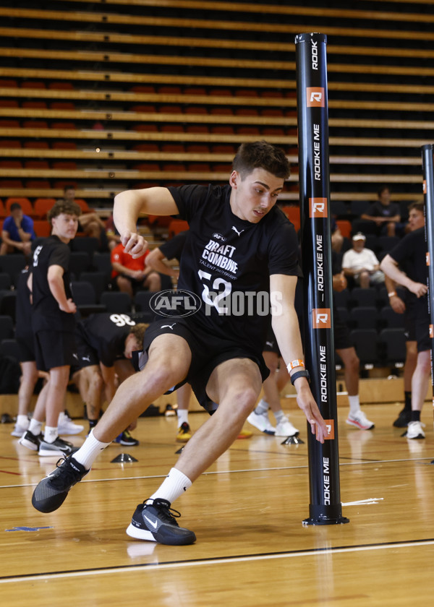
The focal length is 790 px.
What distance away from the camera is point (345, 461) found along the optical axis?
477cm

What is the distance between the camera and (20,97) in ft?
48.1

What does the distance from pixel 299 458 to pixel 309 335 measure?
7.35 ft

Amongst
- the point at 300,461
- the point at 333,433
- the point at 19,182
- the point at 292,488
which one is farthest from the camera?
the point at 19,182

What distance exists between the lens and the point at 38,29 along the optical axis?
1488 cm

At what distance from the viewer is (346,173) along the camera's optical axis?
1625 centimetres

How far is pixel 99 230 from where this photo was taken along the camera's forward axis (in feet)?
38.2

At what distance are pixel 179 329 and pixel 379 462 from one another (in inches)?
84.8

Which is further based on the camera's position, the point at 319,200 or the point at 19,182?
the point at 19,182

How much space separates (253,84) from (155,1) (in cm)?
246

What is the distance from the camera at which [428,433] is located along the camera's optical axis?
6.27 metres

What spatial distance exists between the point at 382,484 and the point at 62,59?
12.8 meters

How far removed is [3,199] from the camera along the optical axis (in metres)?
14.1

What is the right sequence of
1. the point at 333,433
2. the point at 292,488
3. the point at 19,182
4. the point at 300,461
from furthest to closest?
the point at 19,182 → the point at 300,461 → the point at 292,488 → the point at 333,433

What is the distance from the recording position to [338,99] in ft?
54.4

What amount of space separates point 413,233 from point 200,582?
4571 millimetres

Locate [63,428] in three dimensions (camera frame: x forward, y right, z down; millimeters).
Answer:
(7246, -1404, 1147)

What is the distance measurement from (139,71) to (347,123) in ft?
14.0

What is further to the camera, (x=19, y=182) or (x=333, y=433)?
(x=19, y=182)

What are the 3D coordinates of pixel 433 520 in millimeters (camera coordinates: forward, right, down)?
(2904, 793, 796)

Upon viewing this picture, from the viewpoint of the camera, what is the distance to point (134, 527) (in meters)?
2.73

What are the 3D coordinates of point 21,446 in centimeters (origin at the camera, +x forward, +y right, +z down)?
(623, -154, 112)

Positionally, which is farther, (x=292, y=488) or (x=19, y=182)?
(x=19, y=182)
